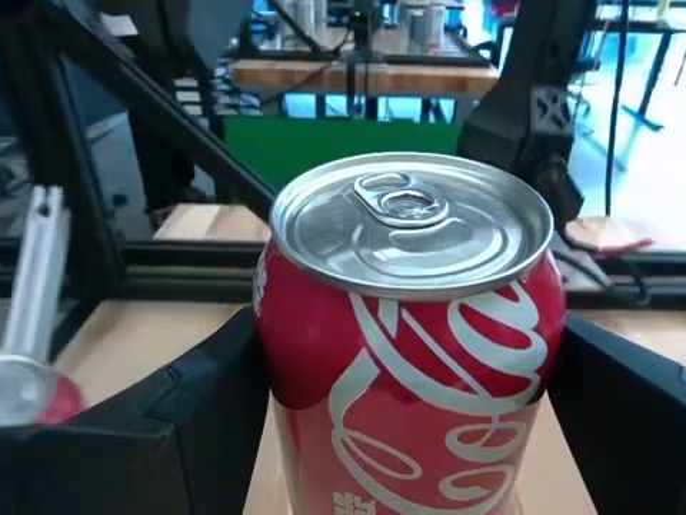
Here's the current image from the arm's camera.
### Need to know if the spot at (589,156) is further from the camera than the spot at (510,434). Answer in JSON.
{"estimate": true}

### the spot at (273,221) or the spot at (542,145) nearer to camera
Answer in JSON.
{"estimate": "spot at (273,221)"}

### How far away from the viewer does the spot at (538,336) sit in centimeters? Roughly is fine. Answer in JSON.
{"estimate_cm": 8}

